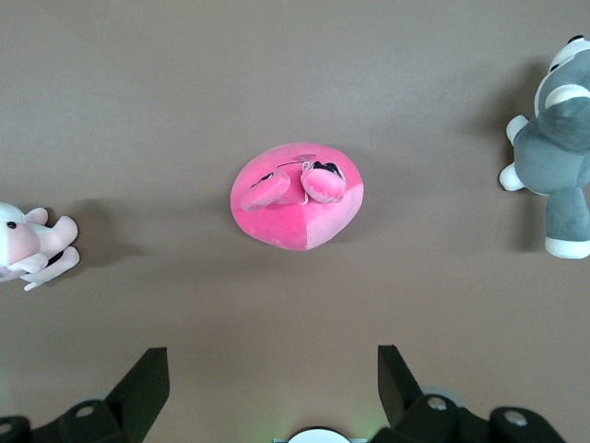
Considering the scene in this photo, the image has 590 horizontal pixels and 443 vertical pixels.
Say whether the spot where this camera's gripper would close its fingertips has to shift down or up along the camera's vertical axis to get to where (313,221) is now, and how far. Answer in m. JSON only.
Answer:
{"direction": "up", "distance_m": 0.062}

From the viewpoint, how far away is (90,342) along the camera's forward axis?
0.66m

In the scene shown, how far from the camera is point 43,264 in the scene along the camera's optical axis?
0.51m

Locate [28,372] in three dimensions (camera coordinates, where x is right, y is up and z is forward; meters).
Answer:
(-0.521, -0.289, 0.685)

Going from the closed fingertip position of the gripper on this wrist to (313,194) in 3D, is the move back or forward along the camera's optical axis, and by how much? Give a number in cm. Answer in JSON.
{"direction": "forward", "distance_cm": 22.8}

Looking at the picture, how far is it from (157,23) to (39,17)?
7.30 inches

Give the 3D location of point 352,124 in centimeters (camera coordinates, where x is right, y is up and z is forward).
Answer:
(8.6, 15.3, 55.1)

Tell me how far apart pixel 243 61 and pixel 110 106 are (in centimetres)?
22.8

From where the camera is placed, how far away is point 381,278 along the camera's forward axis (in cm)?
60.4

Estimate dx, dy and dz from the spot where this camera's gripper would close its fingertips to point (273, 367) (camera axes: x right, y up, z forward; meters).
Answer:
(-0.033, -0.206, 0.489)

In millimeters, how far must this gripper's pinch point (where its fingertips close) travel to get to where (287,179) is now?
252

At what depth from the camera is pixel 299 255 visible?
603mm

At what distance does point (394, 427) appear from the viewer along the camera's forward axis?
0.308 feet

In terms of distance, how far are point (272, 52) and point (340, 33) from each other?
10.5 cm

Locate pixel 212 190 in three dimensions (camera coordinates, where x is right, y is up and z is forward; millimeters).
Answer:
(-139, 53, 588)

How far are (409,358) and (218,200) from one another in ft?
1.42

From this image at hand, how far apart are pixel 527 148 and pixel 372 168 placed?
8.41 inches

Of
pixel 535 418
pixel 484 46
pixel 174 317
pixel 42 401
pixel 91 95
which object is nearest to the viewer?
pixel 535 418

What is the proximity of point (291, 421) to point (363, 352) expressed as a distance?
0.20m

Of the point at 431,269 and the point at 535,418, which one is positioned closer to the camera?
the point at 535,418

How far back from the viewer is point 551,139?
44.7 centimetres

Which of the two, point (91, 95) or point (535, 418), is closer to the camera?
point (535, 418)

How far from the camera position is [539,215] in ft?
1.85

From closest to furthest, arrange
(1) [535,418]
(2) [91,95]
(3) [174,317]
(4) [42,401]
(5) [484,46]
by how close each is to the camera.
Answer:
(1) [535,418] < (5) [484,46] < (2) [91,95] < (3) [174,317] < (4) [42,401]

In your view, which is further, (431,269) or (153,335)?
(153,335)

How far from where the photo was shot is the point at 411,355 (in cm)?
63.2

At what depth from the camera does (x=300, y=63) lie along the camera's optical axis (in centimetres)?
53.7
